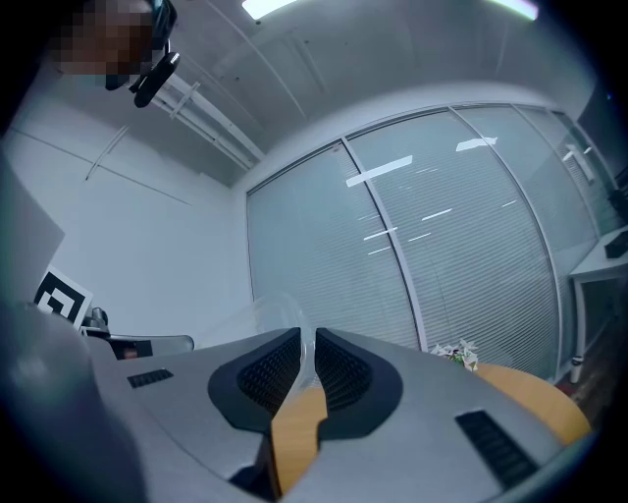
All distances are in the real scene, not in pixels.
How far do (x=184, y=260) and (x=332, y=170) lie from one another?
129.1cm

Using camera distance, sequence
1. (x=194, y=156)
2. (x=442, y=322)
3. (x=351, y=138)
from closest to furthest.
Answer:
(x=442, y=322)
(x=351, y=138)
(x=194, y=156)

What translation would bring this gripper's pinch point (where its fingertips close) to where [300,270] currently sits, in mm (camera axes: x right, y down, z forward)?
(-72, 61, 877)

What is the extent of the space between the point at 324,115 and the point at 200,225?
1.591 metres

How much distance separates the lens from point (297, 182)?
115.0 centimetres

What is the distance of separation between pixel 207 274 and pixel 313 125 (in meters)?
1.684

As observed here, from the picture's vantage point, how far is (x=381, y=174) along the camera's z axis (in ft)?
2.862

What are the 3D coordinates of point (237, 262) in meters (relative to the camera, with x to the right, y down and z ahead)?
(-0.654, 0.080, 1.221)

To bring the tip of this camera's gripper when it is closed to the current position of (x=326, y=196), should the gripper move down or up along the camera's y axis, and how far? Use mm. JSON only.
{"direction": "up", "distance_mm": 455}

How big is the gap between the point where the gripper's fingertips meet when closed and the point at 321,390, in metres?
0.728

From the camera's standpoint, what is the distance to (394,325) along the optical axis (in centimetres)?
69.1

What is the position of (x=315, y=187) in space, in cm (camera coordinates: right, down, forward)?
(2.2, -50.3, 106.8)

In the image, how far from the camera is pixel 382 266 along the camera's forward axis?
0.782 metres

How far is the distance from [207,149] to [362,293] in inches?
85.88

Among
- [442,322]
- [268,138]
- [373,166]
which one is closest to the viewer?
[442,322]

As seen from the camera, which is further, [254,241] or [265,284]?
[254,241]

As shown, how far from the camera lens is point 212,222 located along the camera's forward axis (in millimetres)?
1222

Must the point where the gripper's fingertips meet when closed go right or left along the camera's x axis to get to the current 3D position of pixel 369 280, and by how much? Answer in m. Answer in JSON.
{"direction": "right", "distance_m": 0.326}

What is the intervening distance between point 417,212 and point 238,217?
1.463 metres

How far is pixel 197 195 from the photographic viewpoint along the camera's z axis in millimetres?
1130

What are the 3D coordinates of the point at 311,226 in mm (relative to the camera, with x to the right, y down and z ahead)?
(-7, -188, 1014)

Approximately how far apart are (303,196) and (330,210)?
26.2 cm

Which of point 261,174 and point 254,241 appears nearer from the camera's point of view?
point 254,241

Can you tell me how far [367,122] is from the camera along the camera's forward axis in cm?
96.7

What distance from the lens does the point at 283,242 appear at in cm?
109.0

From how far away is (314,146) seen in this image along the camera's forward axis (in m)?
1.136
